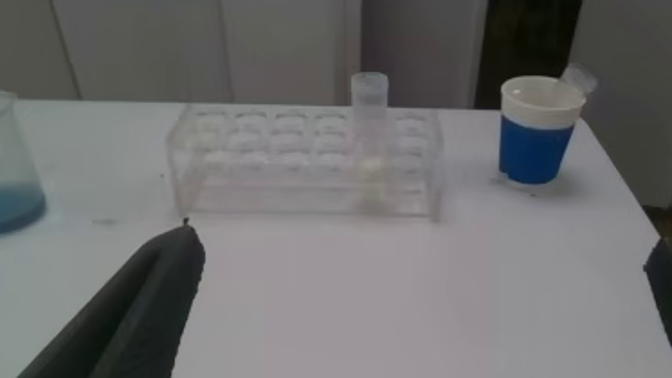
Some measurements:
**Question:** Determine whether the cup at (x=543, y=101) is narrower than 1.4 inches. Write 1 for yes and 0 for no.
**Answer:** 0

**Question:** Next: overall length of the cup at (x=543, y=101). (Unit: inches) Answer in a sentence.
**Answer:** It measures roughly 4 inches.

**Question:** Tell me the distance from the viewpoint to the cup at (x=543, y=101). (Unit: inches) Tell me briefly.
**Answer:** Close to 22 inches.

